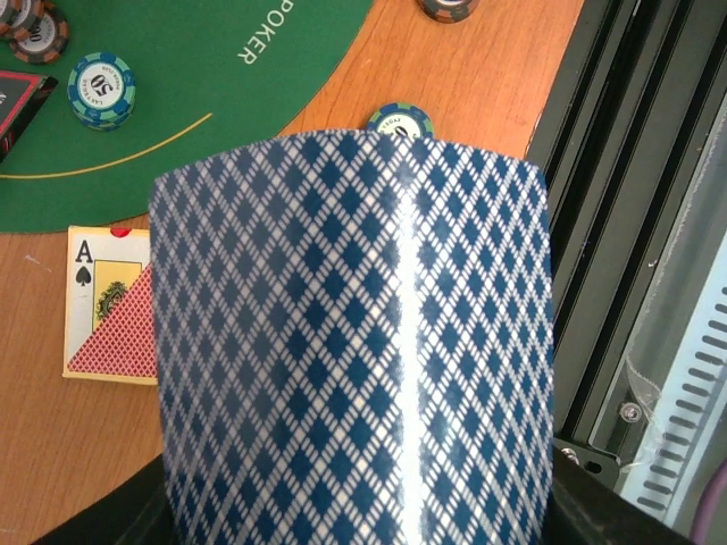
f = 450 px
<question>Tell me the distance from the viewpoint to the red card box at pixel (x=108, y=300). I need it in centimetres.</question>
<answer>26.3cm.</answer>
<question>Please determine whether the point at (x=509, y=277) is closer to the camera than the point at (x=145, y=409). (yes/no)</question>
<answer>yes</answer>
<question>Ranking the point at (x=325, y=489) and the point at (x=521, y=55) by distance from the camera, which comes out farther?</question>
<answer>The point at (x=521, y=55) is further away.</answer>
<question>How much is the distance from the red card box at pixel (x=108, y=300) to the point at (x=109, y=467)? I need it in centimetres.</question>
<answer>About 11.3cm apart.</answer>
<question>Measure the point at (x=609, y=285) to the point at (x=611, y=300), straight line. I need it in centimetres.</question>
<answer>~0.9cm</answer>
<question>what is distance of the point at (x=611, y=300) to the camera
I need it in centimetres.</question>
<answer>About 27.6cm.</answer>
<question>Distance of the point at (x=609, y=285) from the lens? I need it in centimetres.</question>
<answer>Around 27.6cm.</answer>
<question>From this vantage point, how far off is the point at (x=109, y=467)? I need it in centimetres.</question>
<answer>Roughly 28.6cm.</answer>
